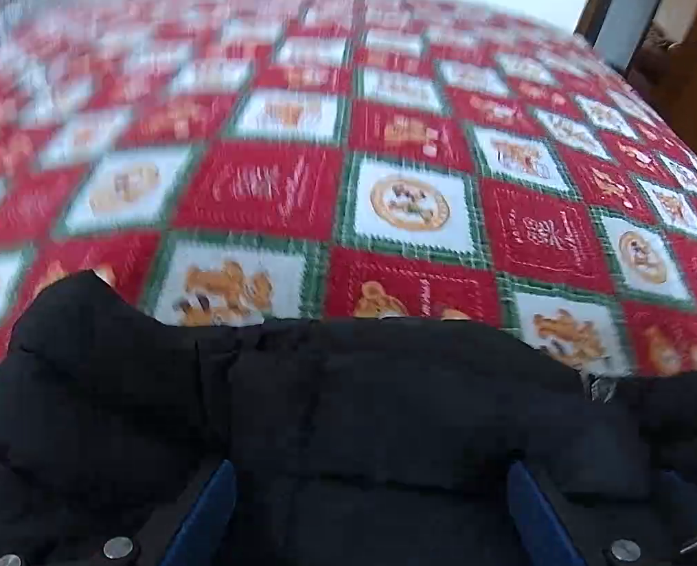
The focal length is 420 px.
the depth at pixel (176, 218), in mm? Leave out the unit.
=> 235
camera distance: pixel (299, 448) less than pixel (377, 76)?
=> Yes.
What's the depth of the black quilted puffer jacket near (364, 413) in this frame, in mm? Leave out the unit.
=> 127
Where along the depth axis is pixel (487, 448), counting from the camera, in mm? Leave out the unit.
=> 121
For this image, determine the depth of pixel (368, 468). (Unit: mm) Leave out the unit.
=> 121
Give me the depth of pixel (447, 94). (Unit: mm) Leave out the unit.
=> 395
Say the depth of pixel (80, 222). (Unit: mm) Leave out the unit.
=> 235
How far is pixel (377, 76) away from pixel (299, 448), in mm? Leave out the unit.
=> 387
